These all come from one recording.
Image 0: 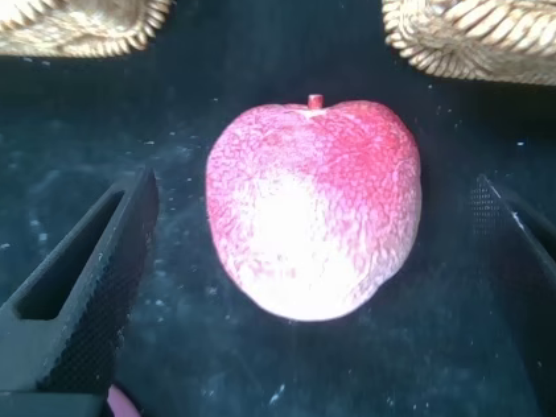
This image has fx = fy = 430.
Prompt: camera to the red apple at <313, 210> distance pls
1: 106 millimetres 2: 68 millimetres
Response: 1: 106 millimetres

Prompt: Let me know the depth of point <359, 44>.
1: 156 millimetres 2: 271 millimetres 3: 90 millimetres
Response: 1: 156 millimetres

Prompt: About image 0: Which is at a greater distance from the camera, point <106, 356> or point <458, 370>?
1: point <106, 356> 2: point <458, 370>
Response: 2: point <458, 370>

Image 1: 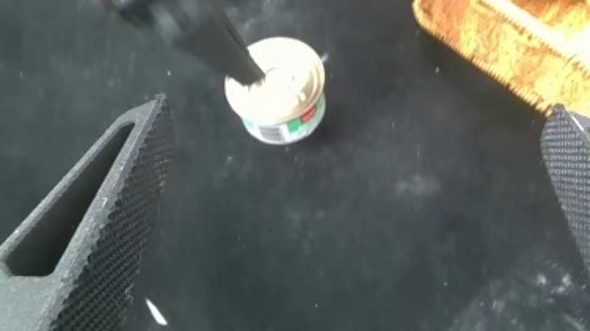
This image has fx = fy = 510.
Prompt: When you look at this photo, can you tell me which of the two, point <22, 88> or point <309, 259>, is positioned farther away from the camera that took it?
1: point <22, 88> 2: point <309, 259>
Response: 1: point <22, 88>

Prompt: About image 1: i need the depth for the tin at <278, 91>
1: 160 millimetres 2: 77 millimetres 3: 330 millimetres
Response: 3: 330 millimetres

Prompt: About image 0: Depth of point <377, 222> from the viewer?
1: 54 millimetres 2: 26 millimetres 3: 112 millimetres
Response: 3: 112 millimetres

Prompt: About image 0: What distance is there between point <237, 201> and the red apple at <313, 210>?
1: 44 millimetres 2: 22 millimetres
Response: 2: 22 millimetres

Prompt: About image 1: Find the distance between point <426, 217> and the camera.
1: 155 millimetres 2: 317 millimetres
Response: 2: 317 millimetres

